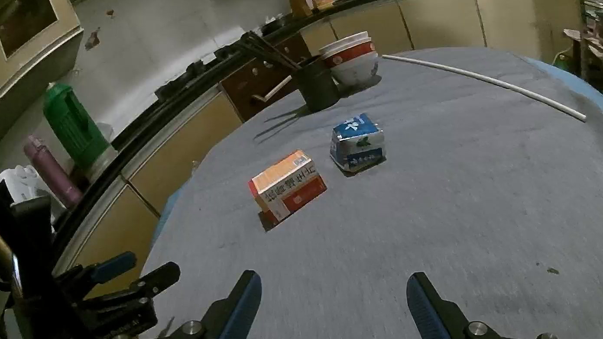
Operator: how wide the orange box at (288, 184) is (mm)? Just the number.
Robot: 81
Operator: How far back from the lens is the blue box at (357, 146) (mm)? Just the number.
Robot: 314
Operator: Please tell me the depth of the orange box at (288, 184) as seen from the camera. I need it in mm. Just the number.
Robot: 307
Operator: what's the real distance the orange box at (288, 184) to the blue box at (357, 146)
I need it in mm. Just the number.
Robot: 93
